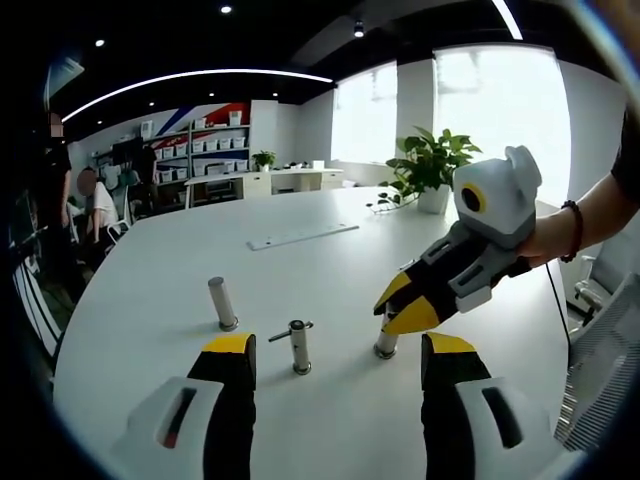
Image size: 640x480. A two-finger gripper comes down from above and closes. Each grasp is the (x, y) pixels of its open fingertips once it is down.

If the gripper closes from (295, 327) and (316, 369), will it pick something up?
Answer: Yes

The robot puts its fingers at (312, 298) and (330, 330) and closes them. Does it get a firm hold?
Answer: No

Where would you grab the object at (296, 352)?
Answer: [[279, 330], [309, 374]]

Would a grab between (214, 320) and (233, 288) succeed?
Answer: Yes

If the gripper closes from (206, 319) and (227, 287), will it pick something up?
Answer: Yes

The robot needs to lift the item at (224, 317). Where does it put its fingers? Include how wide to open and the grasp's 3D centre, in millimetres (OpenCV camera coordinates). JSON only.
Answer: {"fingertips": [[209, 301], [235, 303]], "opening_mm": 35, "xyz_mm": [-129, 68, 213]}

